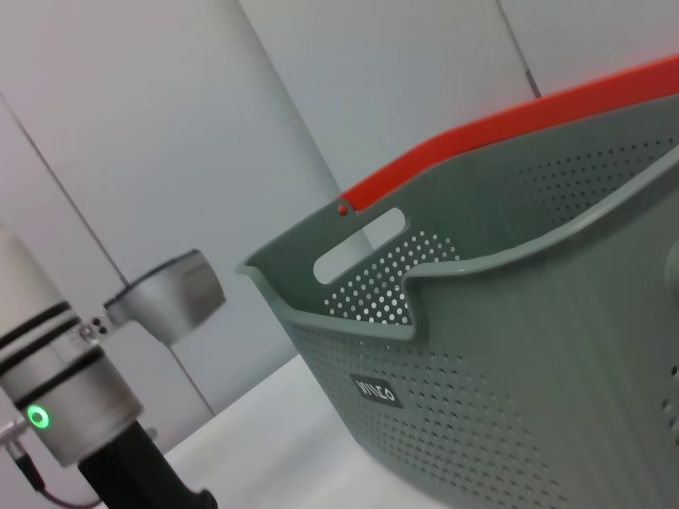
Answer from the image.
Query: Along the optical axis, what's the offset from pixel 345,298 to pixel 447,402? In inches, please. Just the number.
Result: -10.0
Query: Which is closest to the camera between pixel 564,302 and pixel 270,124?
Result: pixel 564,302
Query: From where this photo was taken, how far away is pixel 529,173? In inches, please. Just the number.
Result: 22.1
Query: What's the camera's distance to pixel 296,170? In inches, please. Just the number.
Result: 34.0
